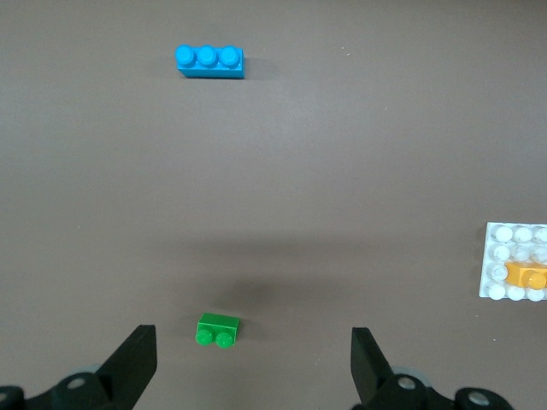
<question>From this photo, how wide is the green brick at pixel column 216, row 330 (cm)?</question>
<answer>4.6 centimeters</answer>
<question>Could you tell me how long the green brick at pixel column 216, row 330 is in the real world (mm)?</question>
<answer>65 millimeters</answer>
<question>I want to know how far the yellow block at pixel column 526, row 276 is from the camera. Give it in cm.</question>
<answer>50.5 centimeters</answer>
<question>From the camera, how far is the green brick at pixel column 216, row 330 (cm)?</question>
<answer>51.7 centimeters</answer>
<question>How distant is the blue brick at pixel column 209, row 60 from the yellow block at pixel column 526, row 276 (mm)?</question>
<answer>572 millimeters</answer>
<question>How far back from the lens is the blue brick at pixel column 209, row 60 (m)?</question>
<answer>0.460 meters</answer>
